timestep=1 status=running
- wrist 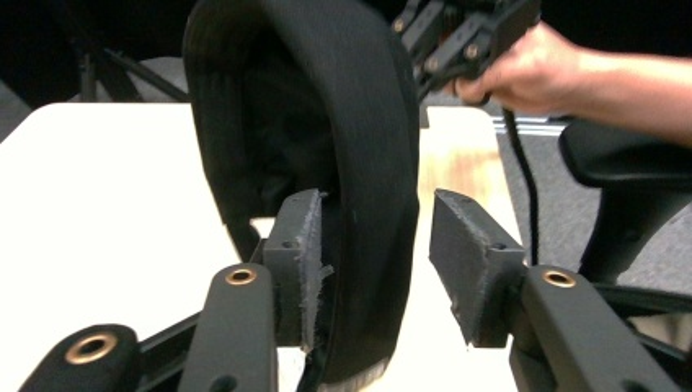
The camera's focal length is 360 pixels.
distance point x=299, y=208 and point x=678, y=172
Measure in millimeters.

404 mm.

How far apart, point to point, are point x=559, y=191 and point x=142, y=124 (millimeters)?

1221 mm.

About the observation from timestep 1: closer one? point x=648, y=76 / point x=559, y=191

Point x=648, y=76.

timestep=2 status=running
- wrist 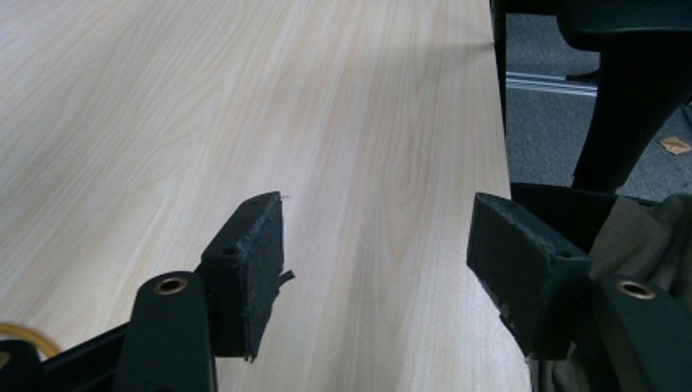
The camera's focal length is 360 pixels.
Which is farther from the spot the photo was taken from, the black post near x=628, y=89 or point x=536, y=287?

The black post near x=628, y=89.

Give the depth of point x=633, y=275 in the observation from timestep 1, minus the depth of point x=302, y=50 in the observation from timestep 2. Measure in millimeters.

660 mm.

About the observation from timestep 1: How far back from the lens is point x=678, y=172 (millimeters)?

332 mm.

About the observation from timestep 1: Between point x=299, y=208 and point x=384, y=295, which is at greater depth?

Point x=384, y=295.

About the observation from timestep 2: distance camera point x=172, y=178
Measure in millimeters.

250 mm.

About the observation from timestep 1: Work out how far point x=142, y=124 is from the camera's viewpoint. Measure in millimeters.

440 mm.

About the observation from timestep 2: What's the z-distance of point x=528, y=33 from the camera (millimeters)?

1535 mm.

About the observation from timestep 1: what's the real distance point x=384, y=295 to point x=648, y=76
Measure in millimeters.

300 mm.

